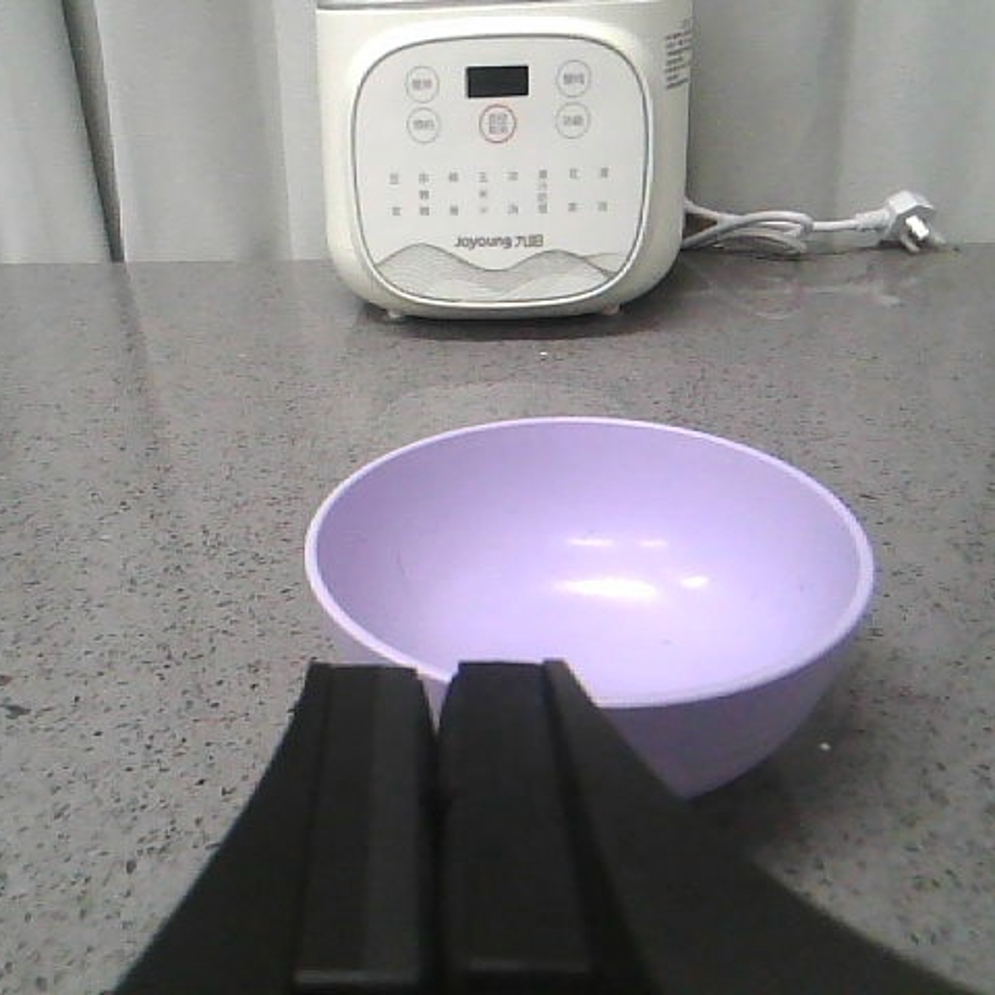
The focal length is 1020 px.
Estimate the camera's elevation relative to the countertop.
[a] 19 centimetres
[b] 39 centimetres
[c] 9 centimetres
a
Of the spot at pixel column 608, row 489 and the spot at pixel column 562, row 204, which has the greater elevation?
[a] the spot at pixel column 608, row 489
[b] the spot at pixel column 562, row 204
b
